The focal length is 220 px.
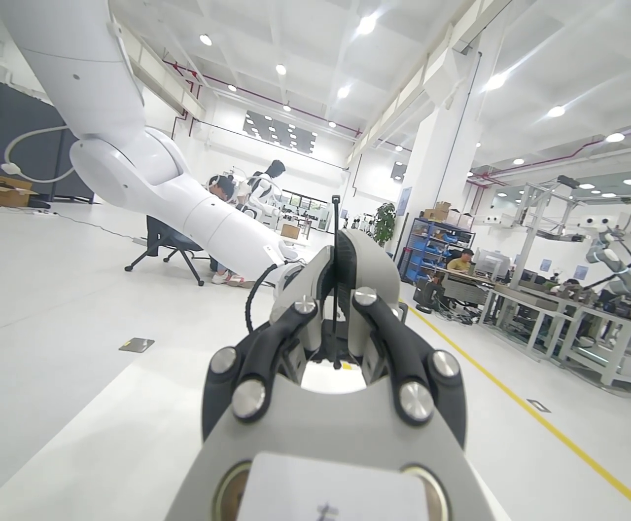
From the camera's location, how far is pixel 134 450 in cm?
26.6

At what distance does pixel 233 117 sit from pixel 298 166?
248.1cm

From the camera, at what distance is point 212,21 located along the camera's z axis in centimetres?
456.4

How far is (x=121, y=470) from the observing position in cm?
24.3

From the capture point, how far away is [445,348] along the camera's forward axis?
240.6 cm

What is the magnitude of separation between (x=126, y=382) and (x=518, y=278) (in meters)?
4.734

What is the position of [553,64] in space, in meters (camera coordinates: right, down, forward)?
(3.820, -3.122, 3.798)

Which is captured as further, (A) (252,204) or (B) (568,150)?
(B) (568,150)

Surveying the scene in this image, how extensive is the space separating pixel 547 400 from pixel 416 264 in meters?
3.203

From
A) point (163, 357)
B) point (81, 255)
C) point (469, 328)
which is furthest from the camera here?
point (469, 328)

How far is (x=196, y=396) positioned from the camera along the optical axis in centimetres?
35.8

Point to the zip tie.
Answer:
[337, 295]

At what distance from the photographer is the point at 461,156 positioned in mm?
4881

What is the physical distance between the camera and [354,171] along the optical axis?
24.088 ft

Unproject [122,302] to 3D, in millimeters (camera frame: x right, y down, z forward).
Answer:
(-1576, 437, 1638)

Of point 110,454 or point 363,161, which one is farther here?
point 363,161

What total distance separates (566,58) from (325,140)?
551.9cm

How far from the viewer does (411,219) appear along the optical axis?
5042 millimetres
